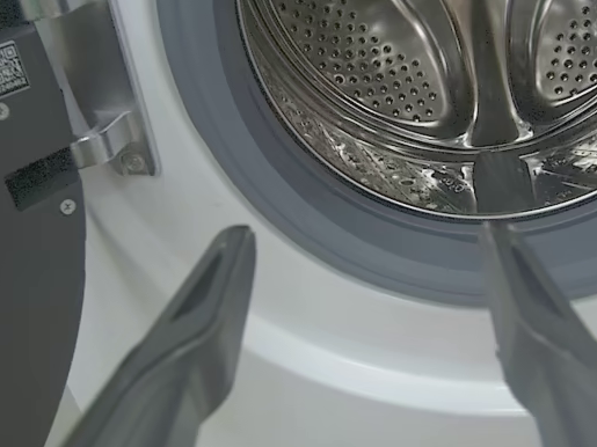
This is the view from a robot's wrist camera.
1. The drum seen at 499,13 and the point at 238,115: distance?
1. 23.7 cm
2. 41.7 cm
2. 41.7 cm
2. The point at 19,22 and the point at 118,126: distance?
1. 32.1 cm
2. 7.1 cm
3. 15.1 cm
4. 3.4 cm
2. 7.1 cm
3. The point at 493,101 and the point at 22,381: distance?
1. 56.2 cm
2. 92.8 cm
1. 56.2 cm
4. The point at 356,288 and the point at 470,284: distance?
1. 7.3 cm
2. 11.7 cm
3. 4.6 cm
1. 7.3 cm
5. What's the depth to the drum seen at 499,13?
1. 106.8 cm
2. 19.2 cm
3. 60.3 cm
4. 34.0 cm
3. 60.3 cm
